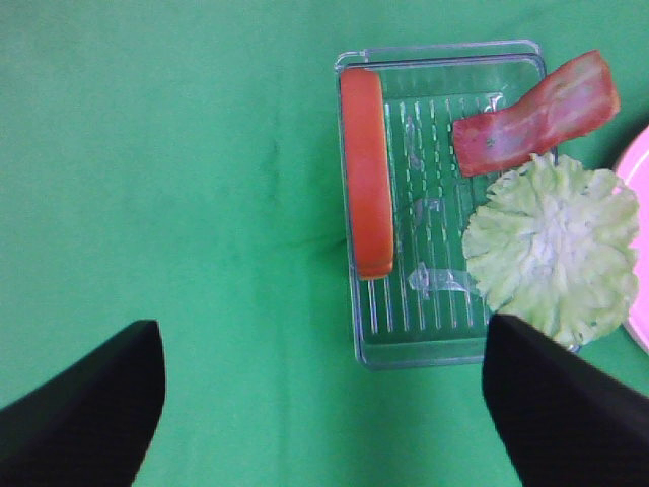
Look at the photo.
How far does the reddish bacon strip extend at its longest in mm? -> About 106 millimeters, I think.
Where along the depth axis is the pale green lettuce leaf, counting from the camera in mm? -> About 311 millimeters.
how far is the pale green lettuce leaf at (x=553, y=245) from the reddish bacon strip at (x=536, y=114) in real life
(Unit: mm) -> That's roughly 84 millimeters.
